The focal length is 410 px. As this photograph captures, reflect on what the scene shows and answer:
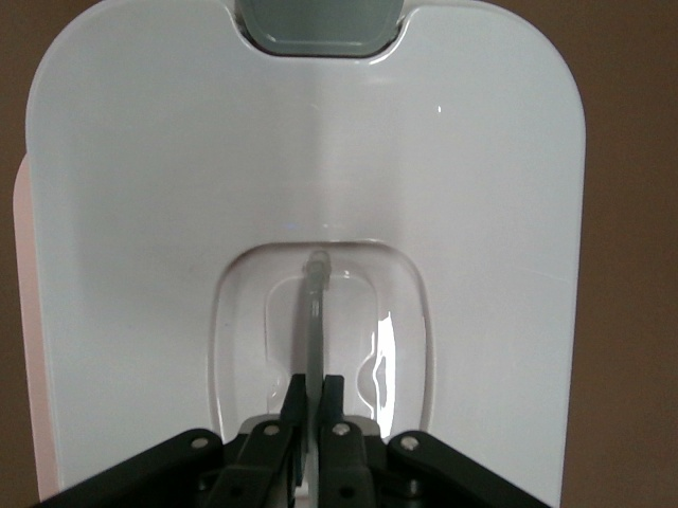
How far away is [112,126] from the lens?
6.21 inches

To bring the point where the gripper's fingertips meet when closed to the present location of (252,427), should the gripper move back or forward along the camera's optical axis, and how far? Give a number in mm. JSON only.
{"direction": "back", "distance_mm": 39}

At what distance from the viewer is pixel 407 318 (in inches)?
7.06

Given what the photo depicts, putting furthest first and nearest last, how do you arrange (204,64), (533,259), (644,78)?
(644,78) > (533,259) > (204,64)

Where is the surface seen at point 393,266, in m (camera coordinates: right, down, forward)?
(0.022, 0.003, 0.177)

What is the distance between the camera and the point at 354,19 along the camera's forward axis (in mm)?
155

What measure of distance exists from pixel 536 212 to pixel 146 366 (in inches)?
7.04

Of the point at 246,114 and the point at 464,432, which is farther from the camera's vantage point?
the point at 464,432

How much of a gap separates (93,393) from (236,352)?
0.061 meters

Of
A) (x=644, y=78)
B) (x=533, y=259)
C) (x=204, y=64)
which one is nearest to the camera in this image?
(x=204, y=64)

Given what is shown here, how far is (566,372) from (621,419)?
328mm

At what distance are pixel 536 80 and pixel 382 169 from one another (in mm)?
73

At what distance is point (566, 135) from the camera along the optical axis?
6.79 inches

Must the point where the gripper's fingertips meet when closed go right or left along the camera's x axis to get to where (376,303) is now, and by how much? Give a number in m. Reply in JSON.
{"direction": "right", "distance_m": 0.025}

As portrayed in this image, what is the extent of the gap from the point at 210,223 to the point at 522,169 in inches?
5.24

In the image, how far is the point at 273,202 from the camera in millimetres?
169

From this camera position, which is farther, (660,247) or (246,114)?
(660,247)

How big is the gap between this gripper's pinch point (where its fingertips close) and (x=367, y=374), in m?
0.029

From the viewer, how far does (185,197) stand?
166mm

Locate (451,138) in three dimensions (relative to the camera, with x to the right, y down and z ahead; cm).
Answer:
(4.5, -5.0, 16.9)

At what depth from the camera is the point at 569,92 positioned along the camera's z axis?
0.170m

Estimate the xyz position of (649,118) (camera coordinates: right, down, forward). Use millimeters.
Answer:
(291, -133, 385)

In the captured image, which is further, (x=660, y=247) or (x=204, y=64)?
(x=660, y=247)

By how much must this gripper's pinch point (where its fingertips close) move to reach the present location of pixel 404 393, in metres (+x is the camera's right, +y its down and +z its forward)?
(0.038, -0.002, 0.019)

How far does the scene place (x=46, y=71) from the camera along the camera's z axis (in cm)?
15.0

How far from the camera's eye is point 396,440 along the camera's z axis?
0.112m

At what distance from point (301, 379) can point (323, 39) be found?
13.1cm
